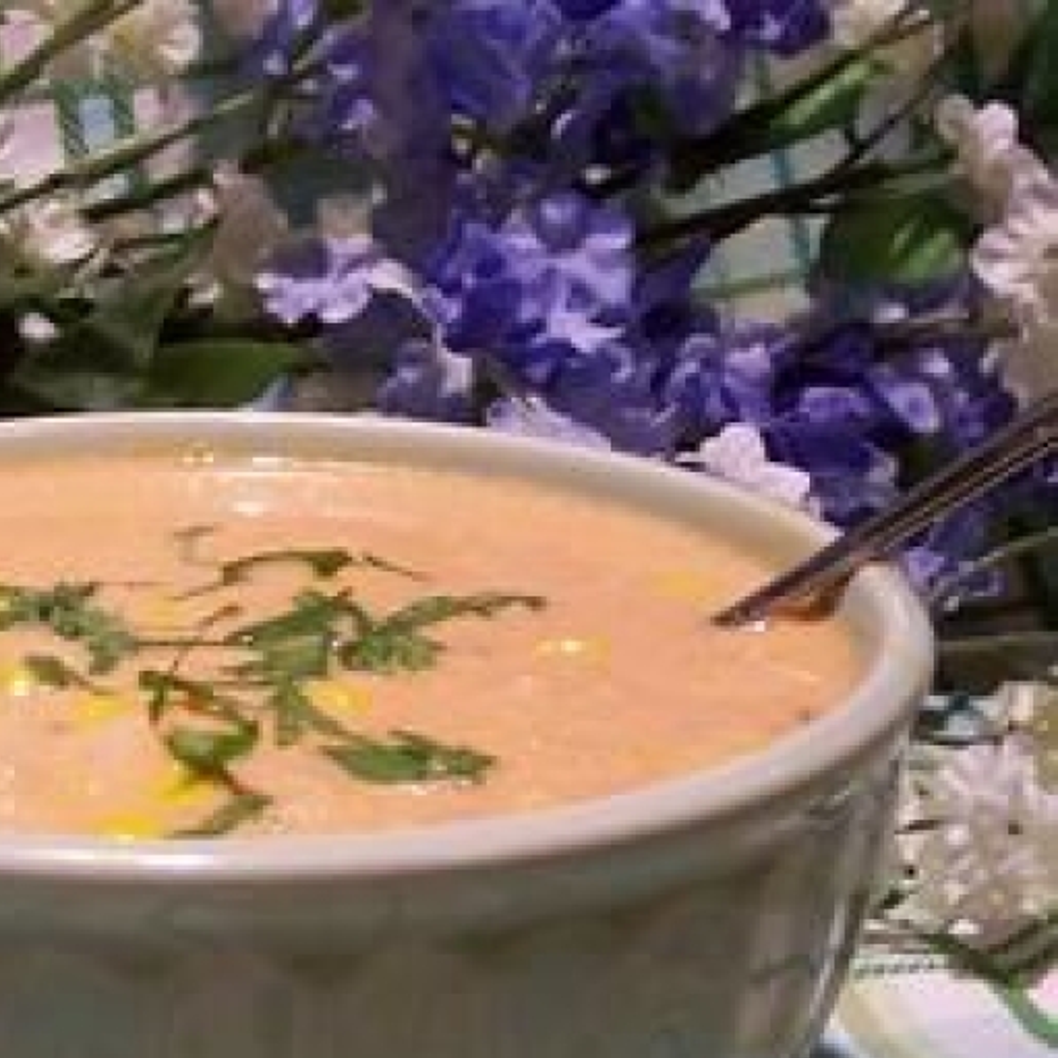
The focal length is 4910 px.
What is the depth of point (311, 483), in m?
0.537
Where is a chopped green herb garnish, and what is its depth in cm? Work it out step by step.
Pixel: (410, 630)
Edge pixels: (342, 663), (539, 597)
Apparent size = √((539 − 342)² + (663 − 597)²) = 208 px
Real size ≈ 2.0 cm
Depth = focal length × real size / apparent size = 4910 × 2.0 / 208 = 47.2 cm
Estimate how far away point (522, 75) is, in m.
0.583
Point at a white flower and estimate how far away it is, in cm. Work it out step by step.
Pixel: (239, 228)
Edge pixels: (234, 284), (243, 174)
Apparent size = √((243 − 234)² + (284 − 174)²) = 110 px
Real size ≈ 1.3 cm
Depth = focal length × real size / apparent size = 4910 × 1.3 / 110 = 58.0 cm
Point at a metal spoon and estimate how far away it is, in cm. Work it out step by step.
Pixel: (903, 518)
Edge pixels: (729, 626), (1056, 419)
Apparent size = √((1056 − 729)² + (626 − 419)²) = 387 px
Real size ≈ 3.9 cm
Depth = focal length × real size / apparent size = 4910 × 3.9 / 387 = 49.5 cm
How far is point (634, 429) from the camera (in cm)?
58.7
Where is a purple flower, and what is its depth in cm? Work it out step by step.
Pixel: (535, 282)
Edge pixels: (431, 313), (630, 255)
Apparent size = √((630 − 431)² + (313 − 255)²) = 207 px
Real size ≈ 2.5 cm
Depth = focal length × real size / apparent size = 4910 × 2.5 / 207 = 59.3 cm
